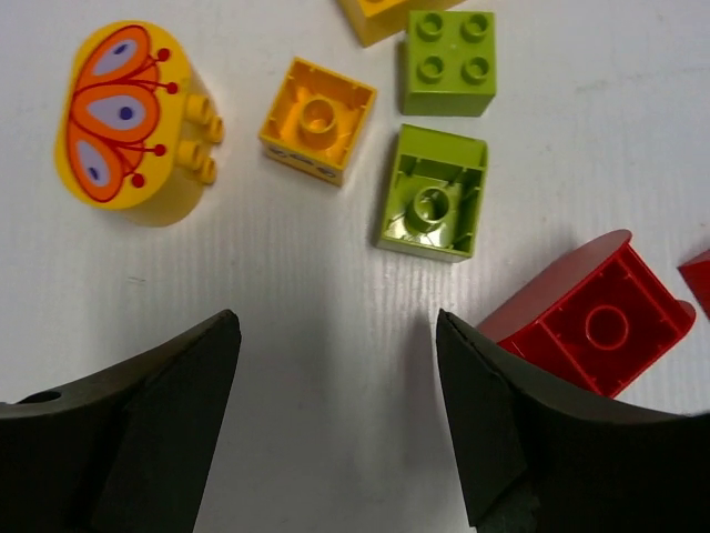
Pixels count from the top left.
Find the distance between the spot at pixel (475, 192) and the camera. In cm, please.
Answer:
14.9 centimeters.
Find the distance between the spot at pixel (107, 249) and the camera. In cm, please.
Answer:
16.6 centimeters.
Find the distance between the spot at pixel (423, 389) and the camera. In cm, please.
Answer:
16.4 centimeters.
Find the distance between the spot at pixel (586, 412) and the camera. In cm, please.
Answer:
6.8 centimeters.
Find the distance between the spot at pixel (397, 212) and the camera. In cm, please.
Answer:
15.4 centimeters.
